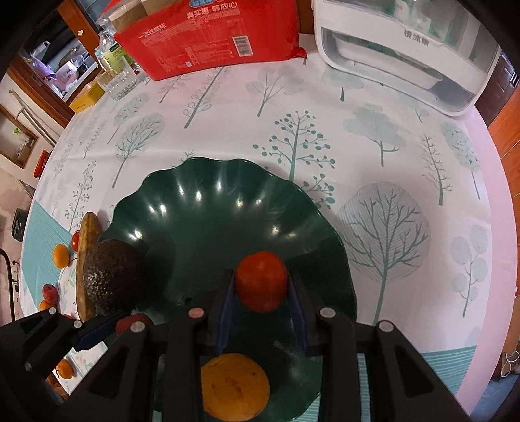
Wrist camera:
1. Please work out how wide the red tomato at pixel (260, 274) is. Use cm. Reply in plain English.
3.0 cm wide.
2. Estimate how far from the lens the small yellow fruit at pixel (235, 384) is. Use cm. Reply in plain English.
Roughly 8.6 cm from the viewpoint.
